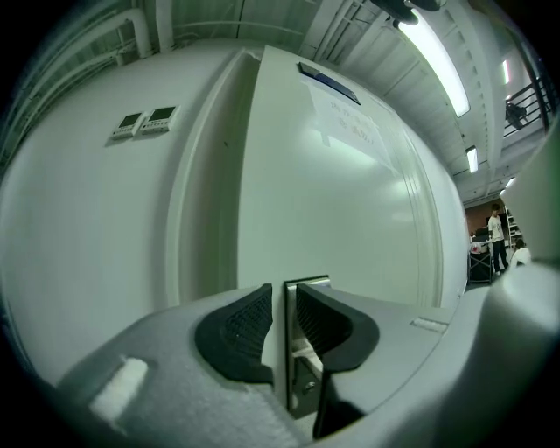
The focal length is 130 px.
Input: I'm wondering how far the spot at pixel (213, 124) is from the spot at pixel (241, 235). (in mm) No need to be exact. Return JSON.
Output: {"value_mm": 243}
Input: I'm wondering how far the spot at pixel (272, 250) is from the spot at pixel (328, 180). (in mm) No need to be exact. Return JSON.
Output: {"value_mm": 142}
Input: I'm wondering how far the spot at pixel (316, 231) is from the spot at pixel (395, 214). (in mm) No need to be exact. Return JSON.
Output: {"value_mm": 259}
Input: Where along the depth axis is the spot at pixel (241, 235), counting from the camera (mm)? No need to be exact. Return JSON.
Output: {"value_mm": 142}
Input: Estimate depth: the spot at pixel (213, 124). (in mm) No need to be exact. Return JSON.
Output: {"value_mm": 216}
